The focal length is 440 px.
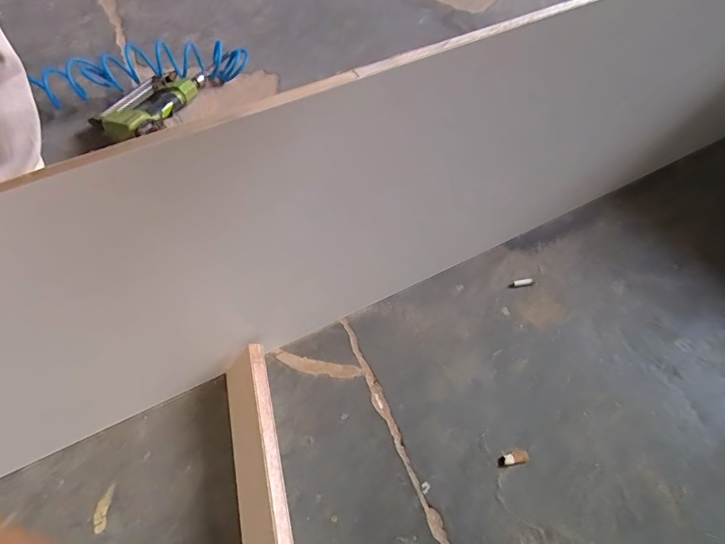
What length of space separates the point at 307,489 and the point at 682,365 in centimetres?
47.2

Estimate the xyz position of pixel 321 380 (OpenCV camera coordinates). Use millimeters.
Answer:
(-53, 138, 552)

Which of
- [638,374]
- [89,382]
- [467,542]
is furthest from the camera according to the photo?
[638,374]

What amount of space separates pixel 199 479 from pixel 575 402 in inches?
17.48

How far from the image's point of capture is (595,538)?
1.471 ft

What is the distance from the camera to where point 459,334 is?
0.587m

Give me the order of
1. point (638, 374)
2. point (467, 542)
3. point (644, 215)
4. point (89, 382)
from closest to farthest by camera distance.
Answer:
point (467, 542) → point (89, 382) → point (638, 374) → point (644, 215)

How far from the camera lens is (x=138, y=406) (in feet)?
1.650

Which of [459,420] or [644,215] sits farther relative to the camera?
[644,215]

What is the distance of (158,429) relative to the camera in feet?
1.691

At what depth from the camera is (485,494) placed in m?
0.473

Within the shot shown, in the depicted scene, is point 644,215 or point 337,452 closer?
point 337,452

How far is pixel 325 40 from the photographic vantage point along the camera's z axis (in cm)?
107.8

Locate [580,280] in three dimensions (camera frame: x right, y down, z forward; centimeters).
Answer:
(30.4, 1.3, 62.8)

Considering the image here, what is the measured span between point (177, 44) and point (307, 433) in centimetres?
100.8

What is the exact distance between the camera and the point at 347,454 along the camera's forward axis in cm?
50.2

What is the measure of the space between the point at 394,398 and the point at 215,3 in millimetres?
1213

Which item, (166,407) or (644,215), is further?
(644,215)

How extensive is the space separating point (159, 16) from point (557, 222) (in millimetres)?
1161

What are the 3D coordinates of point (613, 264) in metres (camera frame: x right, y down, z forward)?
(0.357, -0.010, 0.644)

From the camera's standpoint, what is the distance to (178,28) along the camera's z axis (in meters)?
1.078

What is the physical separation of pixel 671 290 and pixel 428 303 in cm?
33.0

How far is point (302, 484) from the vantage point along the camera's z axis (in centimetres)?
47.8
